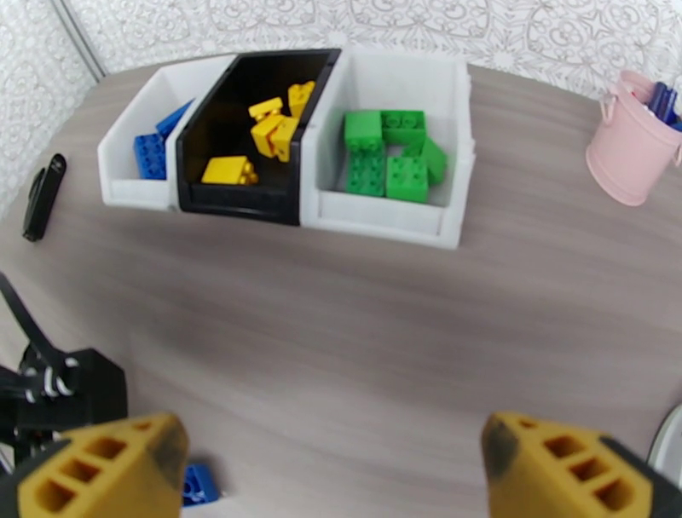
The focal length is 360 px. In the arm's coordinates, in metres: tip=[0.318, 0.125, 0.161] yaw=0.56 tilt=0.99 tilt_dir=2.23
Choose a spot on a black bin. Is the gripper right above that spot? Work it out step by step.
Black bin: at (244, 204)
Going straight down, the gripper lands at: (375, 438)
Gap right in the image ≈ -0.095 m
Gap up in the image ≈ 0.178 m
Image right, in the arm's axes = (cos(yaw), sin(yaw)) = (cos(0.56), sin(0.56)) = (0.847, 0.531)
Image up, in the arm's axes = (-sin(yaw), cos(yaw)) = (-0.531, 0.847)
Move = gap right * image right + gap up * image up = -0.095 * (0.847, 0.531) + 0.178 * (-0.531, 0.847) = (-0.175, 0.100) m
New position = tip + move = (0.318, 0.125) + (-0.175, 0.100) = (0.143, 0.225) m
Length of the move = sqrt((-0.175)^2 + 0.100^2) = 0.202 m
Lined up (within 0.02 m)? 0.202 >= 0.02, so no
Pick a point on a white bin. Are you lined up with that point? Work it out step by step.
White bin: at (384, 226)
Going straight down, the gripper lands at: (375, 438)
Gap right in the image ≈ 0.016 m
Gap up in the image ≈ 0.146 m
Image right, in the arm's axes = (cos(yaw), sin(yaw)) = (cos(0.56), sin(0.56)) = (0.847, 0.531)
Image up, in the arm's axes = (-sin(yaw), cos(yaw)) = (-0.531, 0.847)
Move = gap right * image right + gap up * image up = 0.016 * (0.847, 0.531) + 0.146 * (-0.531, 0.847) = (-0.064, 0.132) m
New position = tip + move = (0.318, 0.125) + (-0.064, 0.132) = (0.254, 0.257) m
Length of the move = sqrt((-0.064)^2 + 0.132^2) = 0.147 m
Lined up (within 0.02 m)? 0.147 >= 0.02, so no
